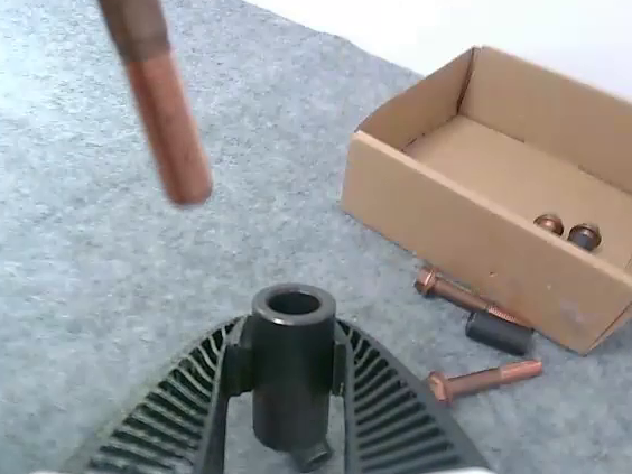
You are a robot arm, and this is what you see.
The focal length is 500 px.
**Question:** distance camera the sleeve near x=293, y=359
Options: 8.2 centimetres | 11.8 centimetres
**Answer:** 11.8 centimetres

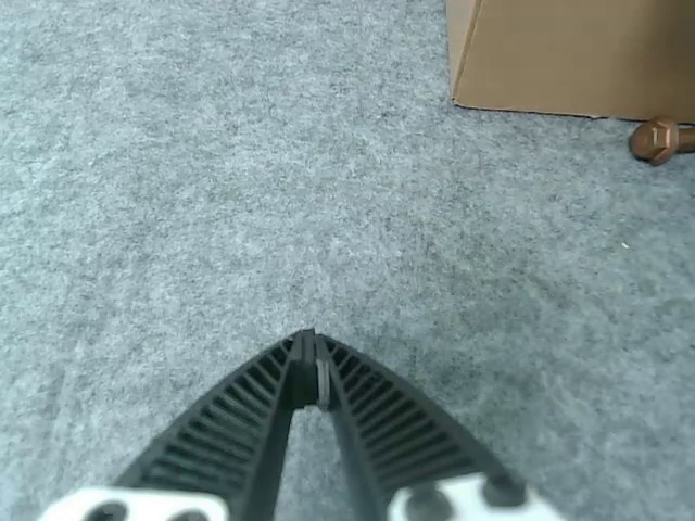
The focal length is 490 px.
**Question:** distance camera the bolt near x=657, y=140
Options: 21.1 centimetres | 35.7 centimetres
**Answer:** 21.1 centimetres

